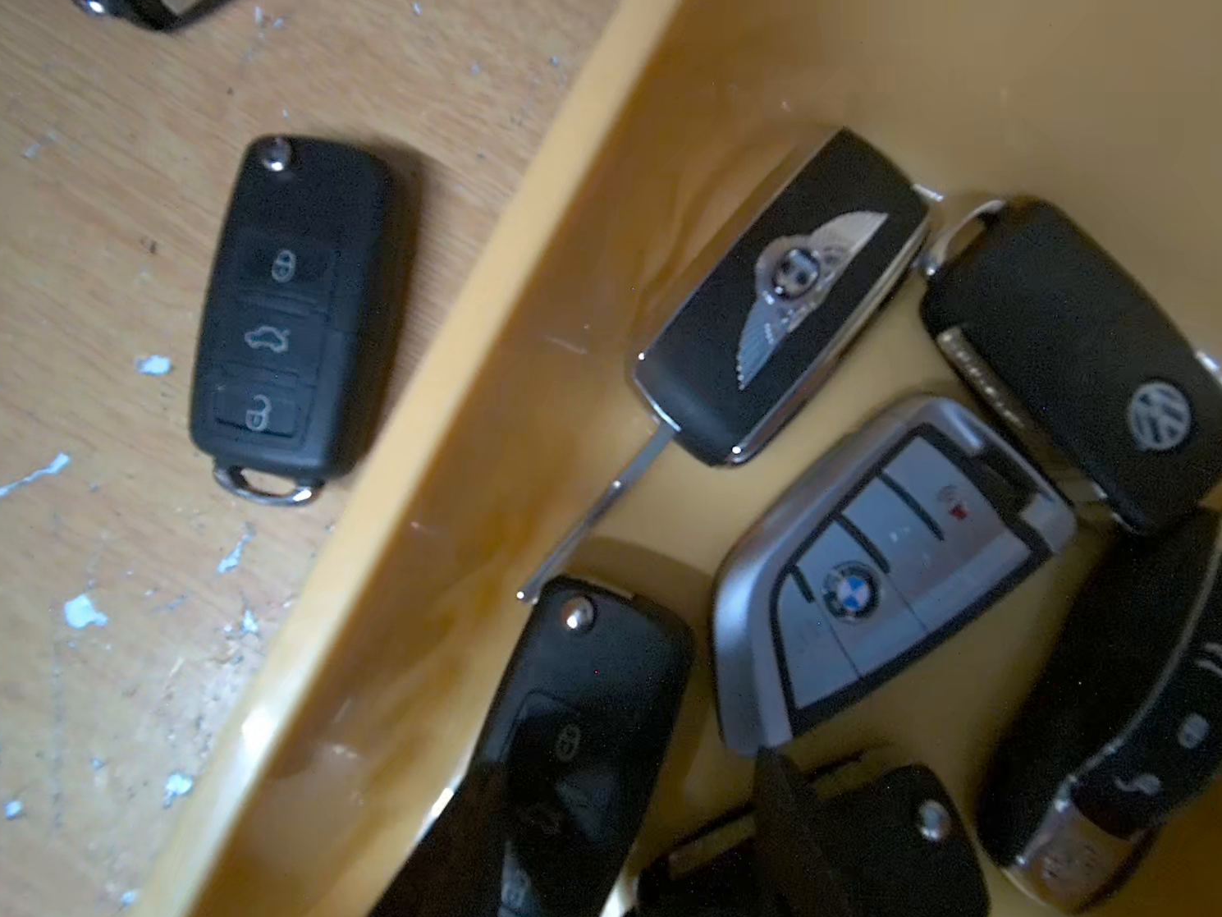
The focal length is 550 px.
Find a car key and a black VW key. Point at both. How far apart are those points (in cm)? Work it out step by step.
Car key: at (593, 737), depth ~ 10.1 cm
Black VW key: at (1081, 363), depth ~ 10.5 cm
Gap across the image ~ 11.3 cm
Depth gap = 10.5 - 10.1 = 0.4 cm
Straight-line distance = sqrt(gap across the image**2 + depth gap**2) = sqrt(11.3**2 + 0.4**2) = 11.3 cm
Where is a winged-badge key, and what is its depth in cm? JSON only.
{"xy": [782, 303], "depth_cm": 10.3}
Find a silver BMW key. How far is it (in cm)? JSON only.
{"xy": [886, 576], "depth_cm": 10.4}
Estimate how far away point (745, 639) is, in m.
0.106
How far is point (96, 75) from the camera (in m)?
0.124
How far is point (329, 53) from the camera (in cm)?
12.4
